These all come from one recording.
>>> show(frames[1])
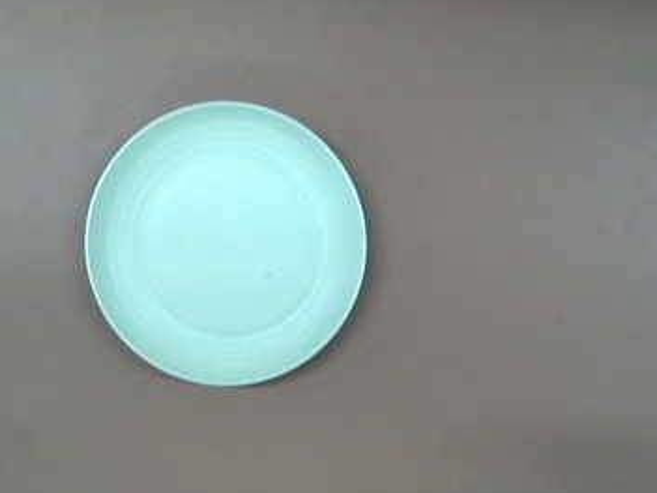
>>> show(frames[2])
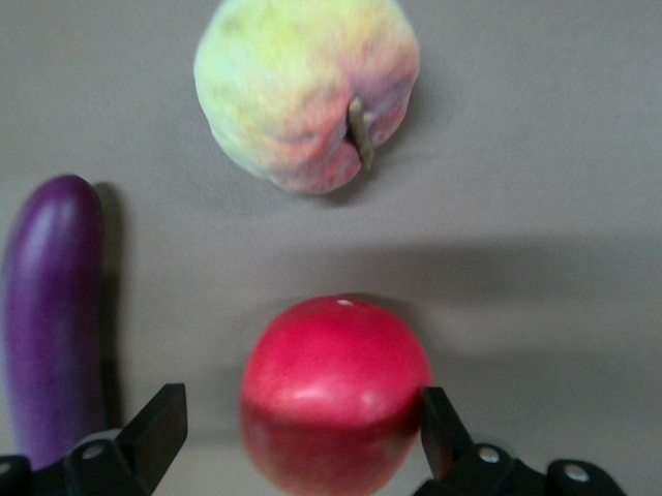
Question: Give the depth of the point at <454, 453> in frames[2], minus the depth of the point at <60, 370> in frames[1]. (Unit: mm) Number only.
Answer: -496

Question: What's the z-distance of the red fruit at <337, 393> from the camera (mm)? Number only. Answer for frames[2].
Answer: 134

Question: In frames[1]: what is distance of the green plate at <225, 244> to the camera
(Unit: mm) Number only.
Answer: 599

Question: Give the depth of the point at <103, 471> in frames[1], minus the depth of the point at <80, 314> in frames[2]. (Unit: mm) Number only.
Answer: 418

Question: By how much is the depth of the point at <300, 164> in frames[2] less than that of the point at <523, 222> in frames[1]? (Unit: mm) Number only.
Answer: 473

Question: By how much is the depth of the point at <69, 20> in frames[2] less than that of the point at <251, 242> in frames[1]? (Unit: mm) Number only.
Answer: 405

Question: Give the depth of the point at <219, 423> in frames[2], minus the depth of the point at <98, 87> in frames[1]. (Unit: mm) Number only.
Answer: -388

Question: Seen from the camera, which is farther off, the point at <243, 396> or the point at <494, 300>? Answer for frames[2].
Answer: point at <494, 300>

